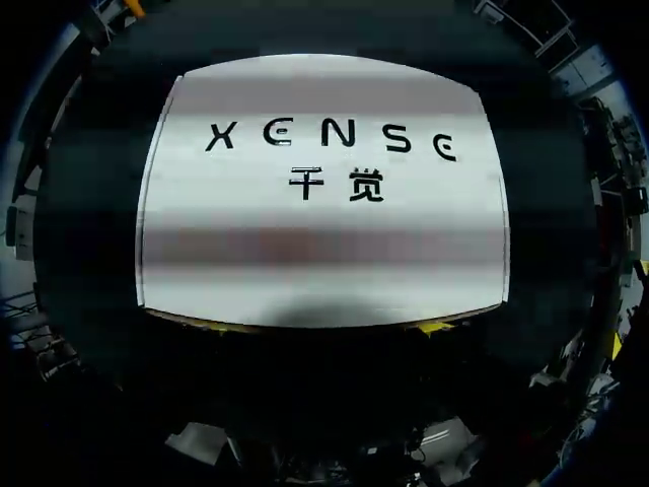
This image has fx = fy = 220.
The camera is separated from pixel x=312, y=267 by 7.8 centimetres.
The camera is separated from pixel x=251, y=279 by 7.6 centimetres.
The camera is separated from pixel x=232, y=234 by 7.7 centimetres.
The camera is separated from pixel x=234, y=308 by 7.6 centimetres.
